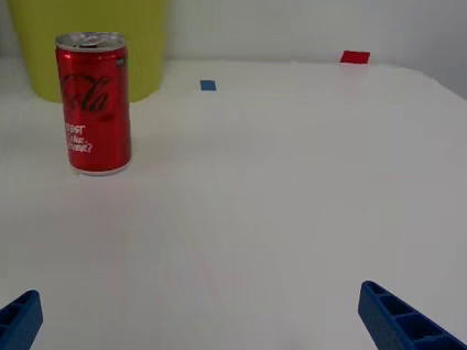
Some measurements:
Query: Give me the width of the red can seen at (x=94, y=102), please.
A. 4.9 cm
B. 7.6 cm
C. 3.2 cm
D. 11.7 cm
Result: A.
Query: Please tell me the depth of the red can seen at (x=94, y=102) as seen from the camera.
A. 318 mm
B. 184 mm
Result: A.
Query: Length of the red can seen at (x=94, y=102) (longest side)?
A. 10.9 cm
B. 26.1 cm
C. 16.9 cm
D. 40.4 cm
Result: A.
